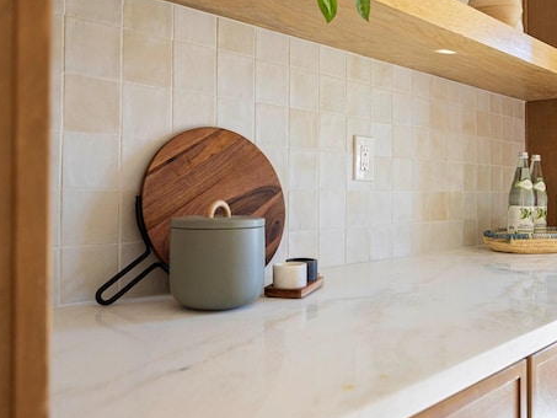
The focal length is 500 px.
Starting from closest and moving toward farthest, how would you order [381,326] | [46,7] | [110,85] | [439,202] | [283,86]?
[46,7] < [381,326] < [110,85] < [283,86] < [439,202]

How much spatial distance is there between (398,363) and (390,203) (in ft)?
2.88

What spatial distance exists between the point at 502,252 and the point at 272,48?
0.93 m

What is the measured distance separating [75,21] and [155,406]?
681mm

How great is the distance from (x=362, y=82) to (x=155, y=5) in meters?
0.57

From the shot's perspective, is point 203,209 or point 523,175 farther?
point 523,175

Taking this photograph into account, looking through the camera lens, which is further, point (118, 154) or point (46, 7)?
point (118, 154)

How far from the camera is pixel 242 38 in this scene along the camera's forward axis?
1067 millimetres

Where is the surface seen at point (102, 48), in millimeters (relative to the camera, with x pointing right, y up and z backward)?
(-299, 275, -890)

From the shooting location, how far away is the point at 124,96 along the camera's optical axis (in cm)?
91

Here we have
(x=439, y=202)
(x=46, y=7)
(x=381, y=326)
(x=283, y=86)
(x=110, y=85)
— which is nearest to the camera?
(x=46, y=7)

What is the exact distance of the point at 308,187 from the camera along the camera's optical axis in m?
1.18

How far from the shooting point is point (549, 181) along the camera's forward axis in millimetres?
1904

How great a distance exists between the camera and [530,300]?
0.82 metres

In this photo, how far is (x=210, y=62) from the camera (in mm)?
1018

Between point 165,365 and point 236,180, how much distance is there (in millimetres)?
516

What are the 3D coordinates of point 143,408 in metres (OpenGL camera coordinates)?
(-0.11, -0.17, -0.44)

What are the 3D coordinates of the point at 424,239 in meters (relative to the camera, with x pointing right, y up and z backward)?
(0.44, -0.09, -1.48)

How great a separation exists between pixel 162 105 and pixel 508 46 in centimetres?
87

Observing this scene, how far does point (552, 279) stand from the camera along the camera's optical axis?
1.03 m

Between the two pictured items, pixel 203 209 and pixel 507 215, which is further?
pixel 507 215

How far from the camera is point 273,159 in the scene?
1.11 meters

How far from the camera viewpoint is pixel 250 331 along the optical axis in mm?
671
